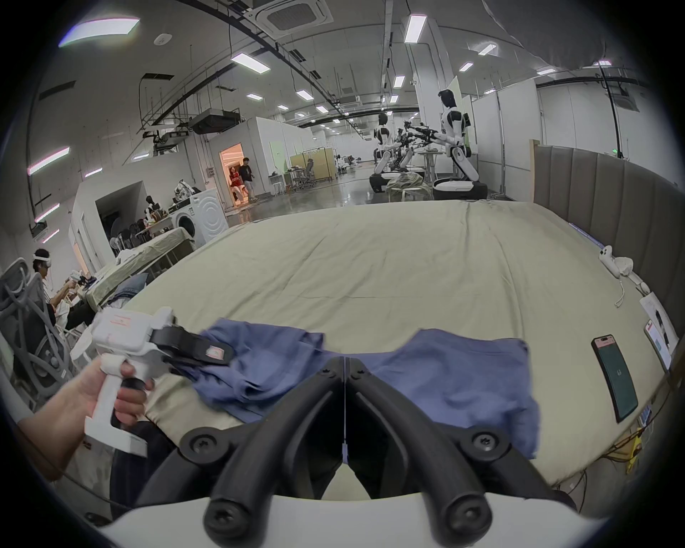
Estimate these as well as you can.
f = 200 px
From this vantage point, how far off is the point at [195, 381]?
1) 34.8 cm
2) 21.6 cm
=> 2
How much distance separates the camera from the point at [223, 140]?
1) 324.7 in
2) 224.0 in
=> 2
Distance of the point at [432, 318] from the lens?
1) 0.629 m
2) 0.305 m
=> 2
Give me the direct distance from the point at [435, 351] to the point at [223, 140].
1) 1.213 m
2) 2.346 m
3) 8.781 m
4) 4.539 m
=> 3
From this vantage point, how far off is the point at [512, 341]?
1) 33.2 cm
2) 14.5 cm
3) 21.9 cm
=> 3
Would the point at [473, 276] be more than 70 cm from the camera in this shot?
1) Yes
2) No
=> 2
